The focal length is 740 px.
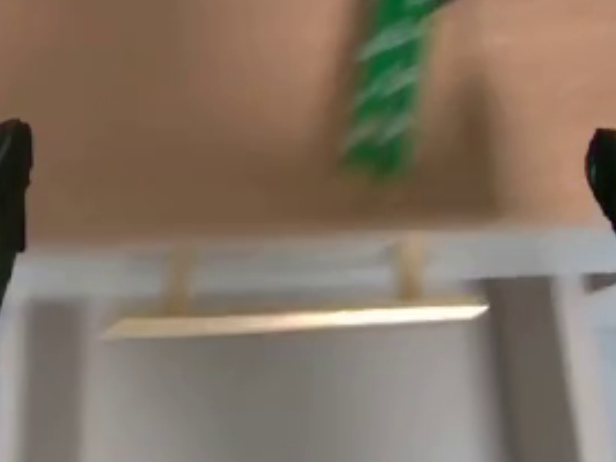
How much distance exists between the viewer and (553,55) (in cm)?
19.4

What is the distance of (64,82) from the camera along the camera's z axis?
0.19 meters

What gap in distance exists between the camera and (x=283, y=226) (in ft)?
0.59

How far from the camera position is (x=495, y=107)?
7.48 inches

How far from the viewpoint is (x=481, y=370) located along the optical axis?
0.55m

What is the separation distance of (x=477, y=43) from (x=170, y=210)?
0.301ft

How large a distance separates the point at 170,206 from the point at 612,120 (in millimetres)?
114

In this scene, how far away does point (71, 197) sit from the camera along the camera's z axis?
18.1 cm

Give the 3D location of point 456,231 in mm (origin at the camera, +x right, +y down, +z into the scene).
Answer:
(36, 0, 183)

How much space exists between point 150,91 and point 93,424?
37.3cm

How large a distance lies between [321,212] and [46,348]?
0.30 m

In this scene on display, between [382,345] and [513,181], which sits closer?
[513,181]

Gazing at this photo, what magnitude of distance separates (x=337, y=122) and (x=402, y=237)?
3.4 cm

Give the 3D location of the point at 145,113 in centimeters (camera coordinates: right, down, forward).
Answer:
(-4.2, -3.1, 18.6)

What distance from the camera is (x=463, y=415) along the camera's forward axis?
0.55 meters

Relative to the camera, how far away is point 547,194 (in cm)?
18.5

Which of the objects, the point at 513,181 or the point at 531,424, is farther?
the point at 531,424

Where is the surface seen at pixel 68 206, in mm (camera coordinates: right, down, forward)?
(-60, -6, 180)

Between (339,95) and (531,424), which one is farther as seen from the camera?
(531,424)

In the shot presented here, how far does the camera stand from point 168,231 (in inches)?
7.08

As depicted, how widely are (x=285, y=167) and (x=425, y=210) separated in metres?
0.04
